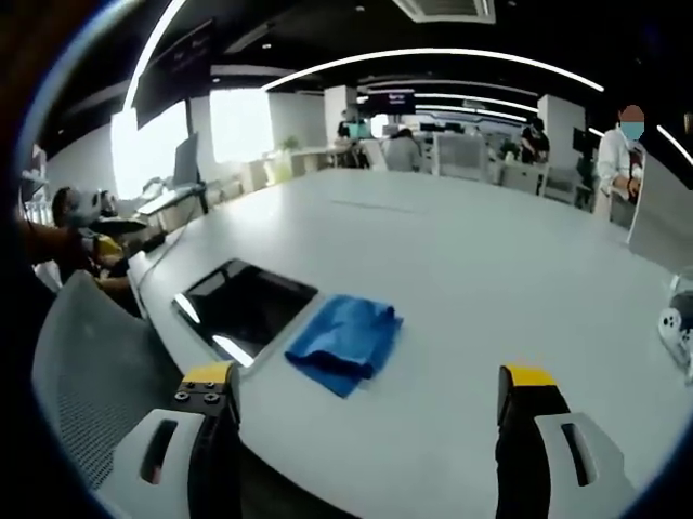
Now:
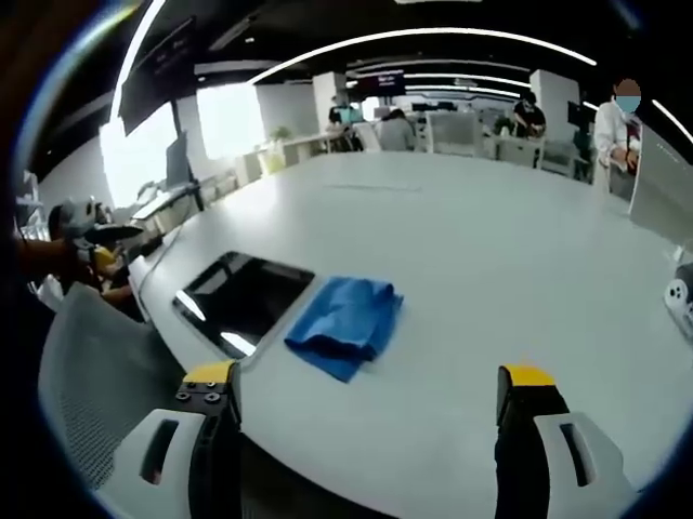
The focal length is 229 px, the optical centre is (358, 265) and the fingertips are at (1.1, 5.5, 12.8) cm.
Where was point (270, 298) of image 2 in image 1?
[268, 307]
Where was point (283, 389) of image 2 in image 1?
[281, 401]
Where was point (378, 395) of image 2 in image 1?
[375, 411]
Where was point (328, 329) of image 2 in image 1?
[329, 345]
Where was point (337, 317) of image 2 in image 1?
[338, 334]
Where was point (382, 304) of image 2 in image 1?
[383, 325]
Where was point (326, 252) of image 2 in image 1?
[329, 268]
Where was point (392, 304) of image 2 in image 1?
[392, 325]
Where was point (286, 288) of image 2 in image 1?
[285, 299]
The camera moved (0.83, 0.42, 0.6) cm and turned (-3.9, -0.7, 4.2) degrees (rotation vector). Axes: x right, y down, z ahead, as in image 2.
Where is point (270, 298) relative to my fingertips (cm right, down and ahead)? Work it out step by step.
In image 1: (268, 307)
Lens distortion: small
With the camera's turn undone = (268, 307) rotated by (3.9, 0.7, -4.2) degrees = (275, 297)
Parallax in x = 275 − 270 = 5 px, too small to triangulate
Depth ≈ 27.6 cm
Right of the camera ≈ -11.3 cm
Down from the camera ≈ 4.3 cm
From the fingertips = (right, down, depth) − fingertips = (-11.3, 4.3, 27.6) − (1.1, 5.5, 12.8) = (-12.4, -1.2, 14.8) cm
Between the fingers? no
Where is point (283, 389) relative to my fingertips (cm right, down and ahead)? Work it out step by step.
In image 1: (281, 401)
Lens distortion: large, but it has little effect on this depth
With the camera's turn undone = (281, 401) rotated by (3.9, 0.7, -4.2) degrees = (296, 385)
Parallax in x = 296 − 283 = 13 px
Pixels from centre = 296 − 358 = -62 px
Depth = (focal length × move right − pixels from centre × move ahead) / parallax = (229 × 0.83 − (-62) × 0.6) / 13 = (190.07 − (-37.2)) / 13 = 227.27 / 13 = 17.5 cm
Right of the camera ≈ -6.8 cm
Down from the camera ≈ 11.2 cm
From the fingertips = (right, down, depth) − fingertips = (-6.8, 11.2, 17.5) − (1.1, 5.5, 12.8) = (-7.9, 5.7, 4.7) cm
Between the fingers? no
